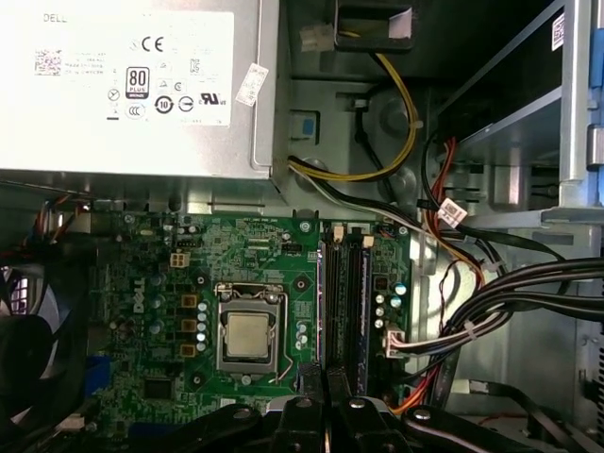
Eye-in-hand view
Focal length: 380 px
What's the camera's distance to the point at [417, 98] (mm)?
~282 mm
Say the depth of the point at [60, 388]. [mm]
~212 mm
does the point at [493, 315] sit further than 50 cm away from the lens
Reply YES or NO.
NO
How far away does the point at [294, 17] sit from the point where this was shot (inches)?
~7.4 in
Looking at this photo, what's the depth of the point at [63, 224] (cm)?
~23.1 cm
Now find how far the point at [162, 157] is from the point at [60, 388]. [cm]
~16.4 cm
